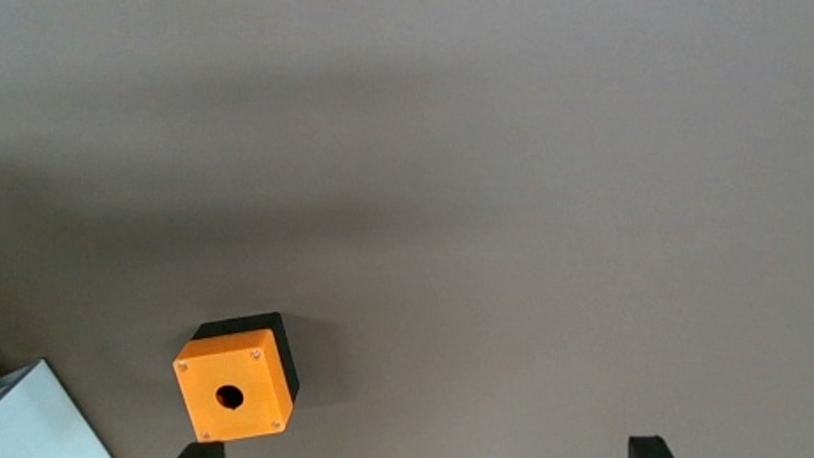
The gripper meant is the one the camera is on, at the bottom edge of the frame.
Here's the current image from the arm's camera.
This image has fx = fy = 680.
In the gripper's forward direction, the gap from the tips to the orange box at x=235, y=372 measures 357 mm.
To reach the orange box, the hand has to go left.
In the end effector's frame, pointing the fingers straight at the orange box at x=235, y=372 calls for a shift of 171 mm to the left and 117 mm down.
